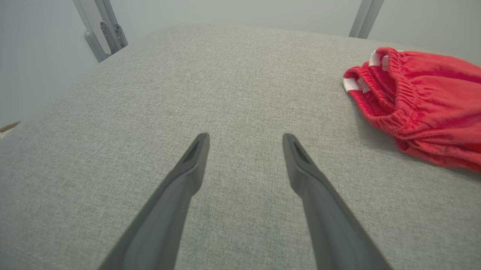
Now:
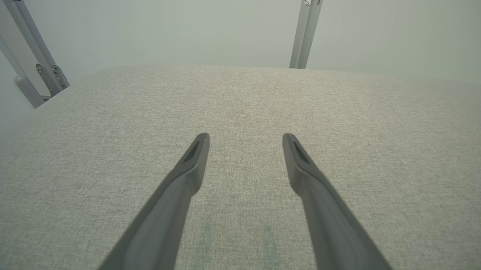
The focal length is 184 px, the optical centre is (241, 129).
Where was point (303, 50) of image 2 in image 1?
[370, 14]
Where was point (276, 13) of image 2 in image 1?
out of view
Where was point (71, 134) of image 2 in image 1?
[156, 70]
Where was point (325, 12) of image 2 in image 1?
out of view
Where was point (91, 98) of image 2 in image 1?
[166, 43]
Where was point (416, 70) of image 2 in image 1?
out of view
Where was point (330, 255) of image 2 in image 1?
on the gripper
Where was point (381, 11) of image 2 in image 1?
out of view
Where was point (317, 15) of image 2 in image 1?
out of view
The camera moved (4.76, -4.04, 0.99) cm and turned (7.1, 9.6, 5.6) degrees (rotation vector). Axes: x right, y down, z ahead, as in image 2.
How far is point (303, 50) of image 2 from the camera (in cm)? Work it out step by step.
In image 1: (370, 14)
Lens distortion: too large to triangulate
Estimated depth ~ 66.9 cm
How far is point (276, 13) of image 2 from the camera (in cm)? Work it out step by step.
In image 1: out of view, so can't triangulate
Estimated depth ~ 58.9 cm
